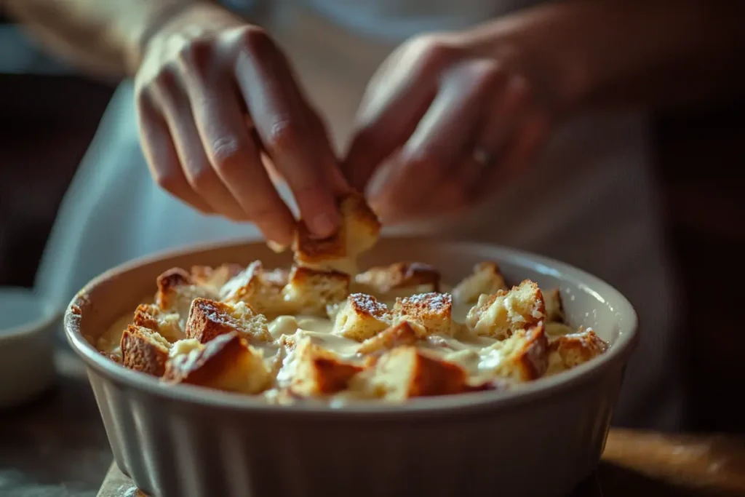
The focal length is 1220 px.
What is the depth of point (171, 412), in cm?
47.4
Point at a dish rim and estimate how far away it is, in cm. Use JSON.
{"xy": [372, 405], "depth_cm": 45.4}
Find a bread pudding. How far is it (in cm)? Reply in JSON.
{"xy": [346, 328], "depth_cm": 56.9}
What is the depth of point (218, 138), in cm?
62.2
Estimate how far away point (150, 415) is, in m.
0.49
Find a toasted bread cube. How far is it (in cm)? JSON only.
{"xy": [221, 366], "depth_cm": 49.9}
